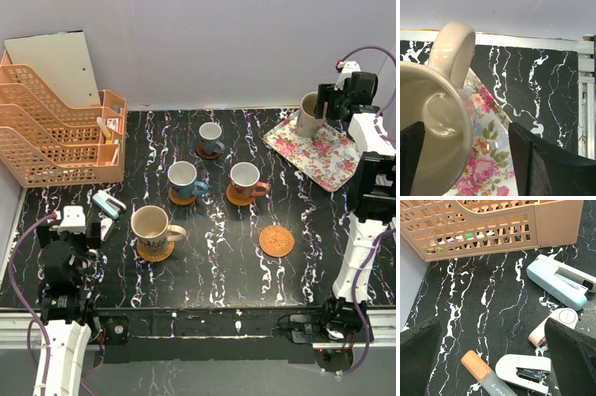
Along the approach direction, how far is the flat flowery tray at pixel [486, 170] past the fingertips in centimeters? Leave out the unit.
0.8
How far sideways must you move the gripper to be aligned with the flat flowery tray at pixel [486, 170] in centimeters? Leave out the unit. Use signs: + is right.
+2.3
